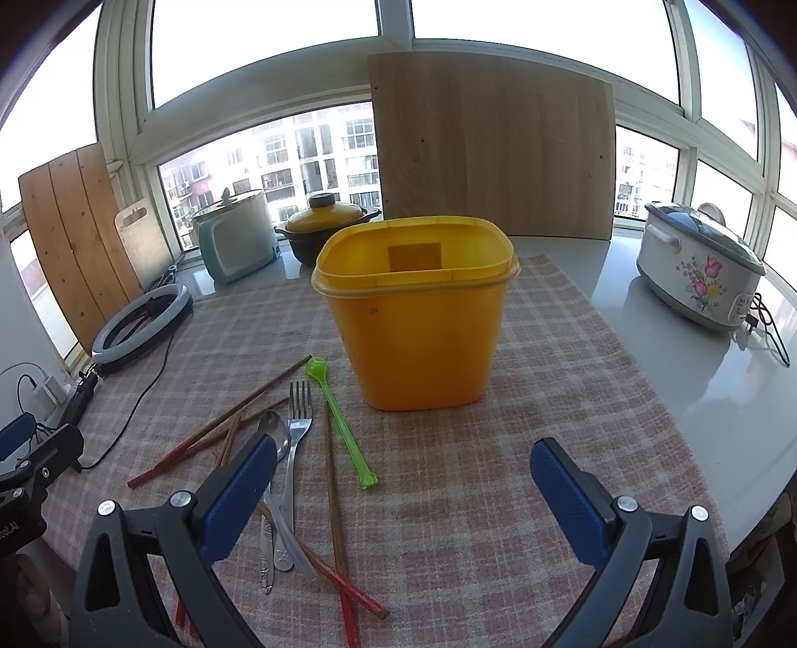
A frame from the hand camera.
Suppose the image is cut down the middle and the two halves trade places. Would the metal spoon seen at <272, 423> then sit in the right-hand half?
yes
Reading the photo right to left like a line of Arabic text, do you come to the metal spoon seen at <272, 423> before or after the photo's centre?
after
